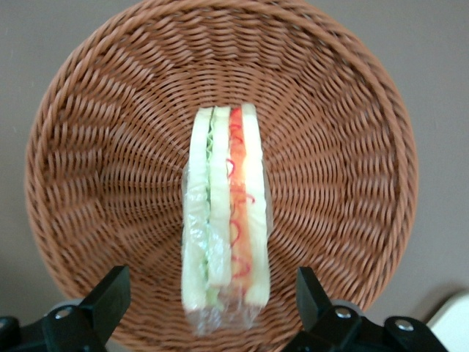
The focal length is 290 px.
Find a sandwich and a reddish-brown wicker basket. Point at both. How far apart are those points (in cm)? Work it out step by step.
Sandwich: at (226, 213), depth ≈ 16.2 cm
Reddish-brown wicker basket: at (95, 161), depth ≈ 24.4 cm
Difference across the image ≈ 12.0 cm
Depth difference = 24.4 - 16.2 = 8.2 cm
Distance = sqrt(difference across the image^2 + depth difference^2) = sqrt(12.0^2 + 8.2^2) = 14.5 cm
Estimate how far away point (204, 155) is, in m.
0.181
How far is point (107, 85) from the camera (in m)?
0.219
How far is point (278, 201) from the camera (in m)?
0.257
